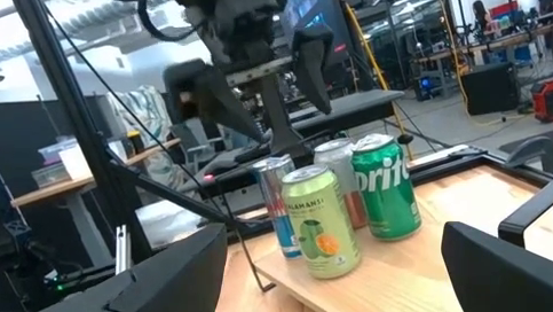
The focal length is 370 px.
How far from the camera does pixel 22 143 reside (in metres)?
2.75

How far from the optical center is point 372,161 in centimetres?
43.0

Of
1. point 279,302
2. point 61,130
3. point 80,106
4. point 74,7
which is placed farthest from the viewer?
point 74,7

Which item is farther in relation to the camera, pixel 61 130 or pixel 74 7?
pixel 74 7

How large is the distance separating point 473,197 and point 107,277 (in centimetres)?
75.3

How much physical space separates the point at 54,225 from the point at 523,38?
16.131ft

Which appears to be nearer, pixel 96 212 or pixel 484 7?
pixel 96 212

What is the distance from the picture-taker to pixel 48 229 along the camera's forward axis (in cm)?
248.9

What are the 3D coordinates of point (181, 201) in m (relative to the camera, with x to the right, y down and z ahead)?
(-0.189, 0.092, 0.759)

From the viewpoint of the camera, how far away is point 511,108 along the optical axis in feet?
12.27

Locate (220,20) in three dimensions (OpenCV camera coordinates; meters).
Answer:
(-0.054, -0.132, 0.371)

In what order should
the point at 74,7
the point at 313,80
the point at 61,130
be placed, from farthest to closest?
the point at 74,7 > the point at 61,130 > the point at 313,80

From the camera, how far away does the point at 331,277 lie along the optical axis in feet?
1.34

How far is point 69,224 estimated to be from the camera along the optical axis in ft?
8.41

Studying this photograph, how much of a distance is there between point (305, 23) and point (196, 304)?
4.252 feet

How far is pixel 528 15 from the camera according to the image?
13.535ft

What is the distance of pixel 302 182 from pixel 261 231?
38.0 centimetres

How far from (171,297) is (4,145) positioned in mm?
3092

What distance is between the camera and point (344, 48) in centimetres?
108.9

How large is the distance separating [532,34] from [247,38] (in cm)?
480.6

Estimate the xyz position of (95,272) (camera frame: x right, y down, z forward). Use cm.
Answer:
(-40.7, 26.4, 85.4)

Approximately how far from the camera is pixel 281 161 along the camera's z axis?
48.2 cm
